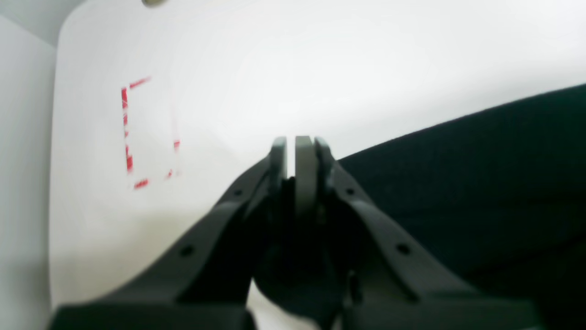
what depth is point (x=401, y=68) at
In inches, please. About 9.8 in.
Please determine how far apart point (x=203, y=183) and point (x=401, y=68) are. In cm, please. About 25.2 cm.
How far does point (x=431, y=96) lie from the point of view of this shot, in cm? About 23.2 cm.
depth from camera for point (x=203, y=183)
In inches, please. About 11.7 in.
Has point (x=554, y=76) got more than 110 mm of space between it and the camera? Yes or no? Yes.
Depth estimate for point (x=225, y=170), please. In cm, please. About 29.3 cm.
